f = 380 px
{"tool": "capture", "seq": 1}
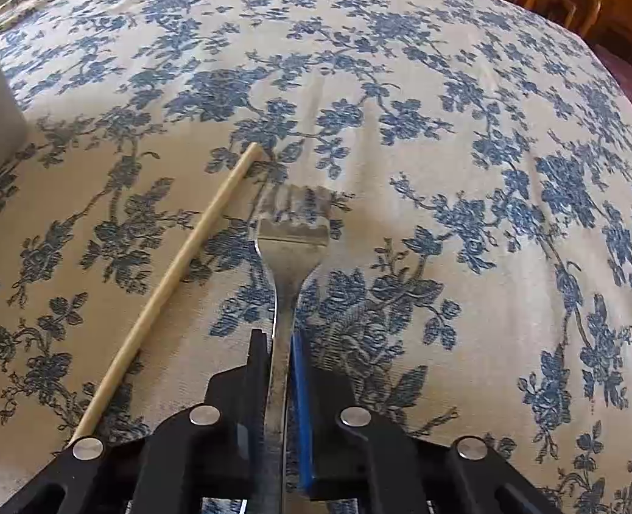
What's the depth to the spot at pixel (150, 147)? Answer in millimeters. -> 180 mm
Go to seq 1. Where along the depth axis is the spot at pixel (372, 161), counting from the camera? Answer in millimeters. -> 186 mm
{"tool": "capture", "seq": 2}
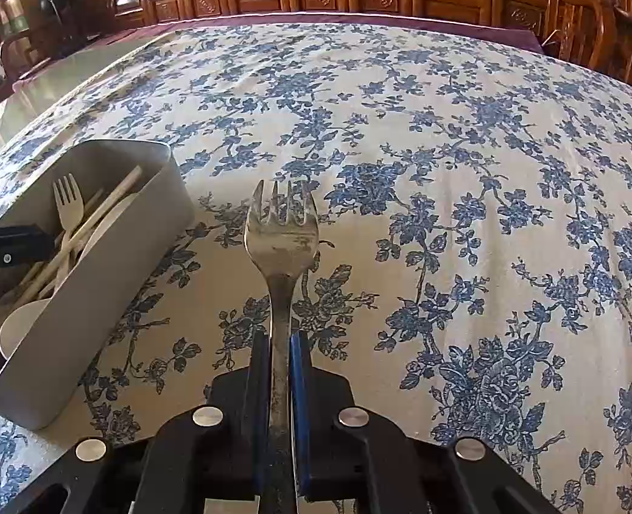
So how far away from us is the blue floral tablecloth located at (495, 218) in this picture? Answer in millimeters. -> 246 mm
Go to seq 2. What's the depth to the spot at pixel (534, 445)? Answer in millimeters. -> 146 mm
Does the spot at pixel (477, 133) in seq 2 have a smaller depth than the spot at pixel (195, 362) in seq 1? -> nope
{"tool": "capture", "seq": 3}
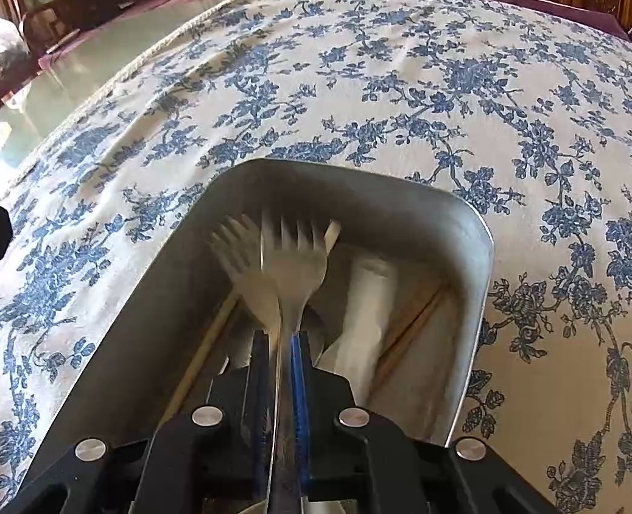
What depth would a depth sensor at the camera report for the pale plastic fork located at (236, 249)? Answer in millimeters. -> 161 mm
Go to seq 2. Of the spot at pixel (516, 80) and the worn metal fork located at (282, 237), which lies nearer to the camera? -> the worn metal fork located at (282, 237)
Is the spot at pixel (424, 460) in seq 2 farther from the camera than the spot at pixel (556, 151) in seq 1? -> nope
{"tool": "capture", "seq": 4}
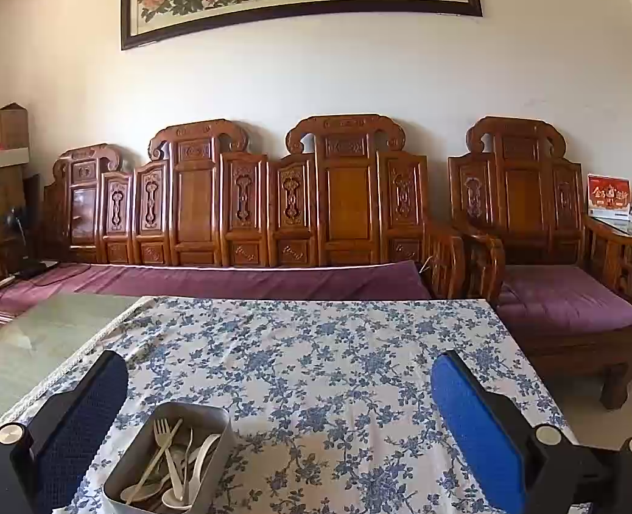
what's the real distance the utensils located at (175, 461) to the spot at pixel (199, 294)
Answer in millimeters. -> 941 mm
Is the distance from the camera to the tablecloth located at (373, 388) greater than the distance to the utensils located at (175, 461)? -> yep
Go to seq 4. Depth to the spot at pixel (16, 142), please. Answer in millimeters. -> 1688 mm
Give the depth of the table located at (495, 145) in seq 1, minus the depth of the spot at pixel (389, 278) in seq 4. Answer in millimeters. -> -1210 mm
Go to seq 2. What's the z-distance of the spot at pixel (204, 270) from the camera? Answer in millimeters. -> 233 mm
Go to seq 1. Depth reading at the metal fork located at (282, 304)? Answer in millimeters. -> 130 mm
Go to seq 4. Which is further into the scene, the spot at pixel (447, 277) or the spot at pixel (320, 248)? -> the spot at pixel (320, 248)
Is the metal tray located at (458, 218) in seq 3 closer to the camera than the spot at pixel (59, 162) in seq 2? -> yep
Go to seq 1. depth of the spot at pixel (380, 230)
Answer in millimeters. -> 163 mm
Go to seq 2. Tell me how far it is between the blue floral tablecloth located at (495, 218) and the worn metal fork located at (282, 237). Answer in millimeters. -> 170 mm
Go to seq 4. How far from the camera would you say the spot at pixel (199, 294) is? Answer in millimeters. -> 1346 mm
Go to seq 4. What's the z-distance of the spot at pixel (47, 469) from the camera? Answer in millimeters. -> 59 mm
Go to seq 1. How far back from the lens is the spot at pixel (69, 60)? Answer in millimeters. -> 235 mm
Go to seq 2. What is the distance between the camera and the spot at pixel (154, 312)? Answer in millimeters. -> 213 mm
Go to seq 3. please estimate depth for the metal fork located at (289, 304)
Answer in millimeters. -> 148 mm
